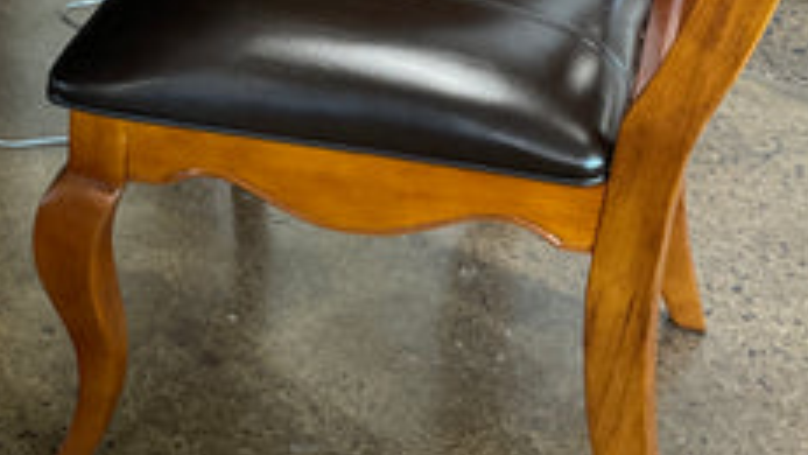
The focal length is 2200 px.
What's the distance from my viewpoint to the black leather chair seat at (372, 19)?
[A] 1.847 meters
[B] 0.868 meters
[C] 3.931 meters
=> A
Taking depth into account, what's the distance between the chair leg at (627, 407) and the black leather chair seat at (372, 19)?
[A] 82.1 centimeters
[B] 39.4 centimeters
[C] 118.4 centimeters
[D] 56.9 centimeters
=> B
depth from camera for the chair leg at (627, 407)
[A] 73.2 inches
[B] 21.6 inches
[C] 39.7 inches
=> A
